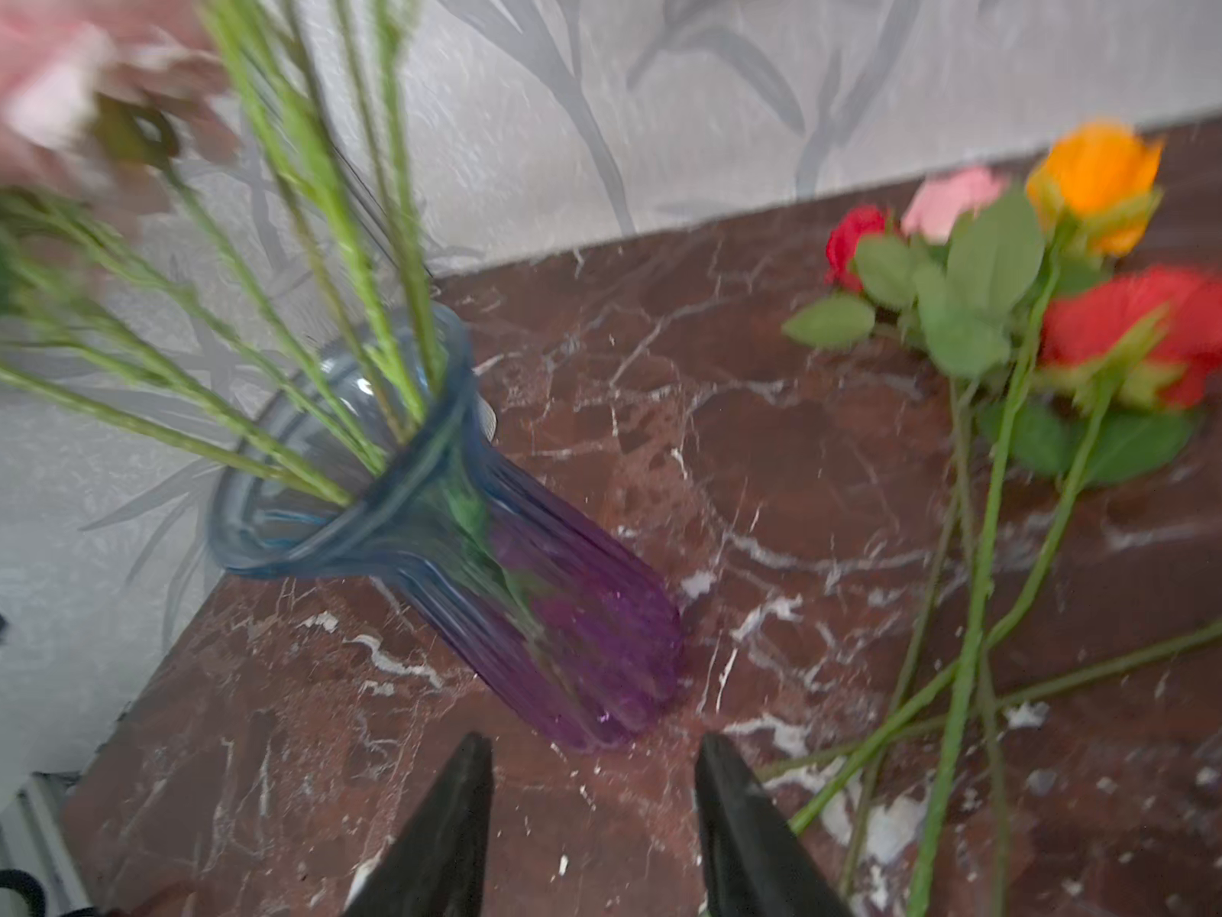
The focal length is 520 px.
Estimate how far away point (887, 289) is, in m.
0.31
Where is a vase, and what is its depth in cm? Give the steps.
Position in the image: (594, 673)
Opposite edges: (268, 403), (679, 620)
Size in the image = √((679 − 268)² + (620 − 403)²) = 465 px
Real size ≈ 22.4 cm
Depth = focal length × real size / size in the image = 520 × 22.4 / 465 = 25.0 cm
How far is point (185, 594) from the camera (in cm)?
64.0
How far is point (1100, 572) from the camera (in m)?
0.23
